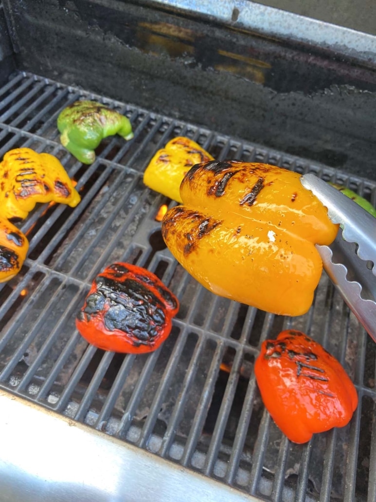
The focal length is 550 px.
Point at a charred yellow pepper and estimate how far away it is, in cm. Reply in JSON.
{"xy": [250, 234], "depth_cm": 36.4}
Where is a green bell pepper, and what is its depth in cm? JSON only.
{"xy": [90, 128], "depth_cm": 52.4}
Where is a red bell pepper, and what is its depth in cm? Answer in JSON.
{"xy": [304, 386], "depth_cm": 39.1}
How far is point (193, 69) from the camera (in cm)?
54.4
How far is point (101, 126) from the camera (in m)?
0.532
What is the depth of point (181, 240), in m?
0.388
